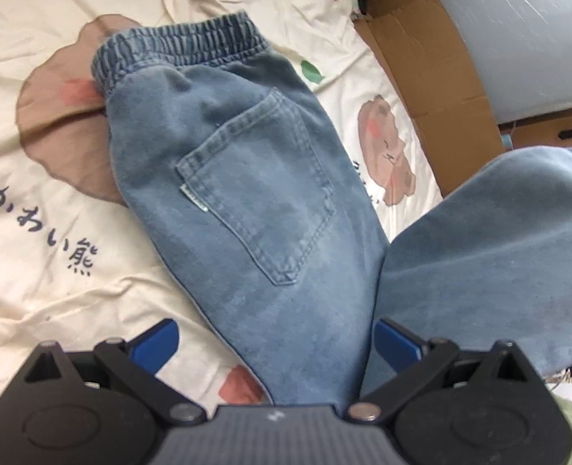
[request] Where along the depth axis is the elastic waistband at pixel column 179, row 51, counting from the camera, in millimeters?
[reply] The camera is 199 millimeters from the elastic waistband at pixel column 179, row 51.
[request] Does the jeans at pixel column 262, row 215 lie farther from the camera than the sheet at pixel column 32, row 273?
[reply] yes
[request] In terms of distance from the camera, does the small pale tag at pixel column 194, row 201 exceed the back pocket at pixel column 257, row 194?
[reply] no
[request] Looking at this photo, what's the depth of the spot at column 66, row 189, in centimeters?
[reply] Its depth is about 17.9 centimeters.
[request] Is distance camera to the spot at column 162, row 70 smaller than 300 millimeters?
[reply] yes
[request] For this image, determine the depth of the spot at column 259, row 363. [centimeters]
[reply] Estimated at 25.2 centimeters.
